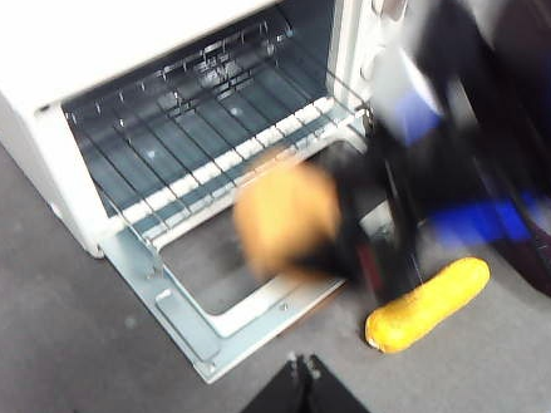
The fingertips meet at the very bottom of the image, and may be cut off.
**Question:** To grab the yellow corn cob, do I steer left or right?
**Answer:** right

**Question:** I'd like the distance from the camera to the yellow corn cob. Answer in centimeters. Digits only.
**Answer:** 47

